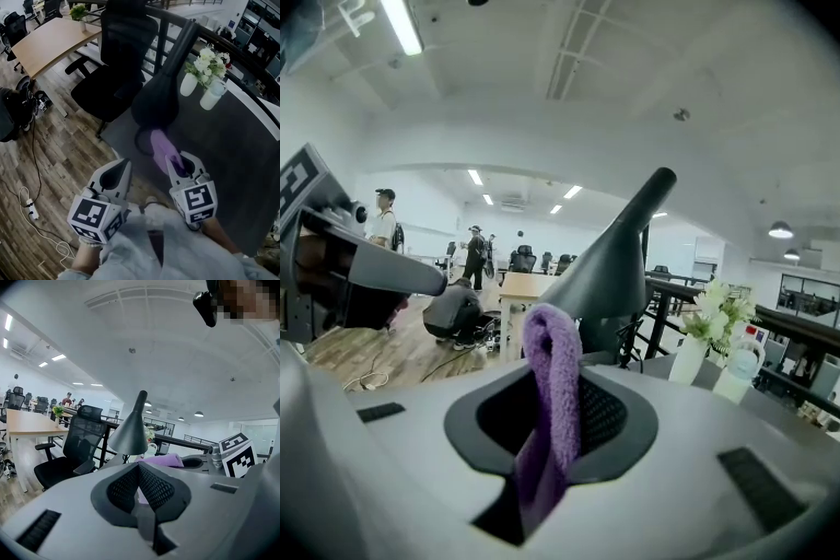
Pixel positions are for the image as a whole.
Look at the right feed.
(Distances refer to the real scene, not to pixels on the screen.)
The spot at 615,269 and the spot at 439,348 are 1.92 metres apart.
Relative to the camera, the shade at 607,275 sits at a depth of 0.20 metres.
The spot at 593,132 sits 1.83 metres from the camera.
When the spot at 682,184 and the spot at 409,339 are compared by distance to the camera, the closer is the spot at 409,339.
The estimated depth of the spot at 605,137 from the camera is 1.87 metres.
